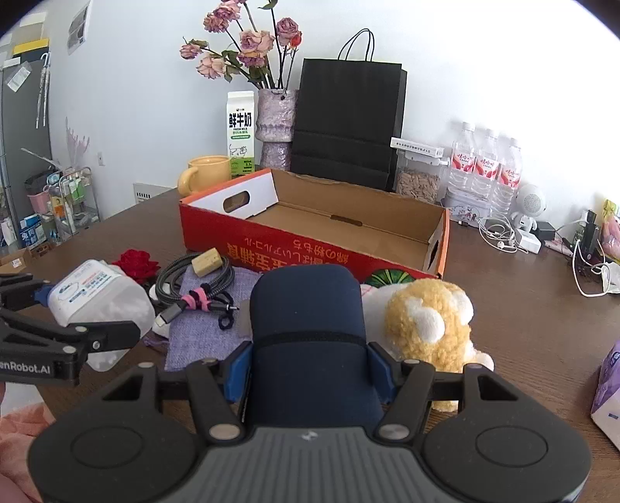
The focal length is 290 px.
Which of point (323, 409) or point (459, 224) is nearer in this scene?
point (323, 409)

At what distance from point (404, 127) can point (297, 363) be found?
71.0cm

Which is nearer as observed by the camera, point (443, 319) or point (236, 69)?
point (443, 319)

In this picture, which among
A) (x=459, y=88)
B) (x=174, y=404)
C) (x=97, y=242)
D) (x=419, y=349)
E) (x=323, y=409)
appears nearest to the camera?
(x=323, y=409)

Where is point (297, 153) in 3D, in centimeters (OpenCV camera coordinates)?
(-3.4, -32.2, 68.7)

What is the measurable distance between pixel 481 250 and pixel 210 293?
46.2 centimetres

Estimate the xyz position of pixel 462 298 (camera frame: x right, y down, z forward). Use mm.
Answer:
(100, 13, 173)

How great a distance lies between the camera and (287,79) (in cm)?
64.4

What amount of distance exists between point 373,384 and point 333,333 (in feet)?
0.102

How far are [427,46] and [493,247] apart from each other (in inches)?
20.38

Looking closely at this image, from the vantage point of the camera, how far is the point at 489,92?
1.596ft

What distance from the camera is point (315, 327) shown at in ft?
0.453

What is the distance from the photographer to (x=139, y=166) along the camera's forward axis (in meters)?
1.136

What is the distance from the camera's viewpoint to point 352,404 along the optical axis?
11.1cm

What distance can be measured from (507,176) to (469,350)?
58.2 cm

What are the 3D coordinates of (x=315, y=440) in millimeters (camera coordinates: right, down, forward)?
(1, 33, 53)

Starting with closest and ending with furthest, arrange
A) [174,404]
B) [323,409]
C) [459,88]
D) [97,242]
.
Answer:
[323,409]
[174,404]
[97,242]
[459,88]

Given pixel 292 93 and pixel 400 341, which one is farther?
pixel 292 93

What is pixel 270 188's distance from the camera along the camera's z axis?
0.517 meters

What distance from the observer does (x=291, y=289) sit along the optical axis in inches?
6.23

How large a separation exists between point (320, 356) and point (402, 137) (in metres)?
0.700

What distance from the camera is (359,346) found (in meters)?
0.135

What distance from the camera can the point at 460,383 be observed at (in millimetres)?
83
